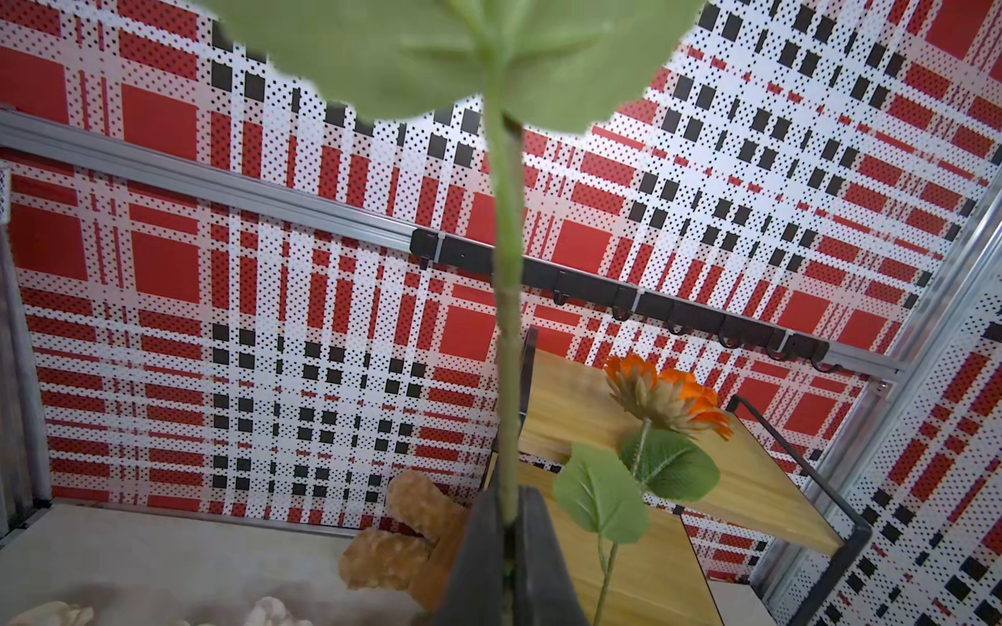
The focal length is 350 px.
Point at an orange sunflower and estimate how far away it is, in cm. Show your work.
Location: (666, 398)
Opposite edges: (659, 427), (679, 371)
Size in pixels = √((679 − 659)² + (427 − 371)²) = 59 px
True size ≈ 4.7 cm
Depth = focal length × true size / size in pixels = 350 × 4.7 / 59 = 27.9 cm
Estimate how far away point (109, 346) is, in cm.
44.1
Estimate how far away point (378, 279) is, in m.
0.45
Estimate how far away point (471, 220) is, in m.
0.43
